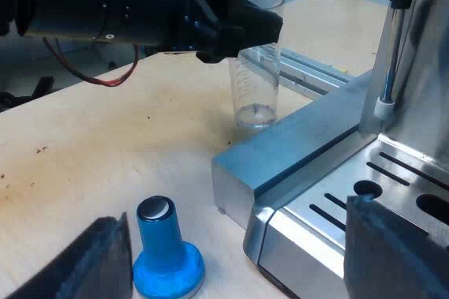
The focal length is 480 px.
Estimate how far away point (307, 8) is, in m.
0.743
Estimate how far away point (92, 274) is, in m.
0.087
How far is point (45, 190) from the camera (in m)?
0.435
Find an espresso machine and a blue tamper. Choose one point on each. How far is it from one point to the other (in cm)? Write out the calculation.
Espresso machine: pixel (409, 174), depth ≈ 34.0 cm
Blue tamper: pixel (166, 253), depth ≈ 31.9 cm
Gap across the image ≈ 17.6 cm
Depth gap = 34.0 − 31.9 = 2.1 cm
Total distance = √(gap across the image² + depth gap²) = √(17.6² + 2.1²) = 17.7 cm
